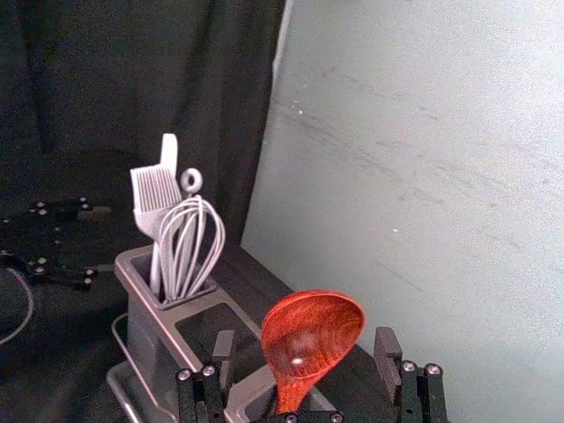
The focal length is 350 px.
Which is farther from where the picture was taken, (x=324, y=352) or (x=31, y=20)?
(x=31, y=20)

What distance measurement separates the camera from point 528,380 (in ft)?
2.04

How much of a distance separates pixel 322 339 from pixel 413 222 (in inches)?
21.44

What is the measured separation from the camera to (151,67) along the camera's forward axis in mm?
733

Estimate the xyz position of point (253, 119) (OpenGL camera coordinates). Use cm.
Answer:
(-6.9, 22.9, -85.4)

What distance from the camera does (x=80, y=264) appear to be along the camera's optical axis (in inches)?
19.52

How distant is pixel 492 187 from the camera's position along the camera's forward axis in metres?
0.59

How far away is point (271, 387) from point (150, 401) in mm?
184

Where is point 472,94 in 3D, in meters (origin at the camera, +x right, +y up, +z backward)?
(0.324, 0.200, -0.583)

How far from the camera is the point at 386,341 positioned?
0.14 m

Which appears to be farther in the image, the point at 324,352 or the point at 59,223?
the point at 59,223

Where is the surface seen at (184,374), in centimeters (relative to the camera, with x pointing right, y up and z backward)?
(-3.6, -6.0, -12.7)

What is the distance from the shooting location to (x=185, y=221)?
26.5 centimetres

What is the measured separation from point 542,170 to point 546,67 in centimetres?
15.4

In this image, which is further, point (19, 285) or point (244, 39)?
point (244, 39)

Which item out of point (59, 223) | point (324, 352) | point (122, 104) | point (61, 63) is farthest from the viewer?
point (122, 104)

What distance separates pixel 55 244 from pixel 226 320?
0.694ft

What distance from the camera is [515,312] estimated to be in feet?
2.01

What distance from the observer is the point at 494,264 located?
618 millimetres

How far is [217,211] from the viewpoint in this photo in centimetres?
98.1

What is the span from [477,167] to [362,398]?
432mm

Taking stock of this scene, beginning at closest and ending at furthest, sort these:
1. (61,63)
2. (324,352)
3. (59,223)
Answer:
(324,352)
(59,223)
(61,63)

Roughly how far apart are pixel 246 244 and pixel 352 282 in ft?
1.20
